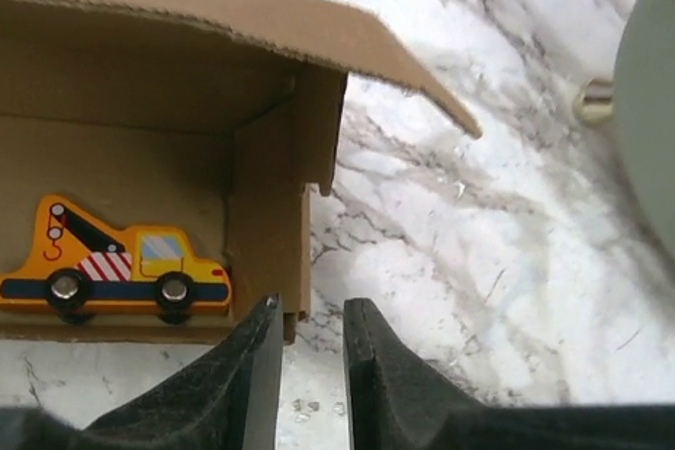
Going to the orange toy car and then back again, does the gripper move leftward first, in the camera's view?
Yes
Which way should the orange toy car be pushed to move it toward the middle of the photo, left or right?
Right
